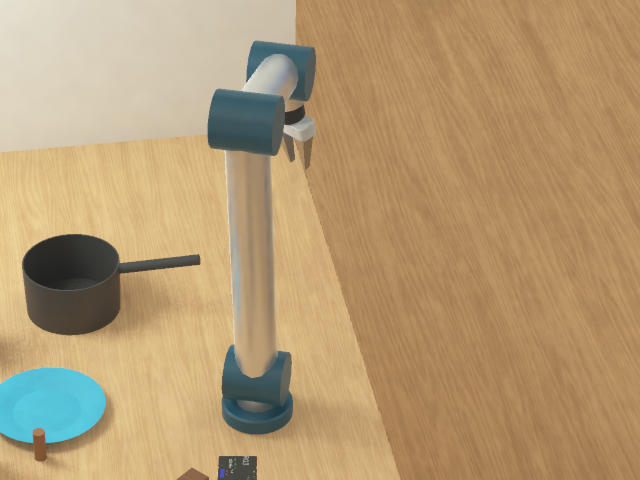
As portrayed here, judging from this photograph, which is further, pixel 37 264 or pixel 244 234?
pixel 37 264

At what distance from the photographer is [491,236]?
5.941m

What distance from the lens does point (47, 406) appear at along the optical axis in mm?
4291

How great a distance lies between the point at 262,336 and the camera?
13.500ft

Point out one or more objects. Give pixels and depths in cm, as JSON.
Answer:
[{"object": "cylinder", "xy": [39, 444], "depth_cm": 414.0}, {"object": "pot", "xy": [80, 282], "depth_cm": 462.4}]

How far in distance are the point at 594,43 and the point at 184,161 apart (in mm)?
2165

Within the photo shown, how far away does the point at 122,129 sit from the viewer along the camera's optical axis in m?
5.059

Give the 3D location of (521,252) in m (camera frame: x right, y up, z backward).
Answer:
(0.541, -0.034, -5.882)

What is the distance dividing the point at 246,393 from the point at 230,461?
0.344 meters

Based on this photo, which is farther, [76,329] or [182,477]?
[76,329]

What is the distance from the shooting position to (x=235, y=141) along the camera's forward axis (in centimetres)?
379.5

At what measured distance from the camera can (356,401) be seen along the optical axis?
431.9 centimetres

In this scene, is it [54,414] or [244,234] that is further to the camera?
[54,414]

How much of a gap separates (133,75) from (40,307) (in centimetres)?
74.2

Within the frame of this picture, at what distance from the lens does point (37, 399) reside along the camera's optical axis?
4309 mm

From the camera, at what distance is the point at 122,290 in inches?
181.47

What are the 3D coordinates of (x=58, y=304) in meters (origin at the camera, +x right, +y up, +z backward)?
(-0.529, -0.131, -4.437)

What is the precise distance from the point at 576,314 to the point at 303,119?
1.590 m
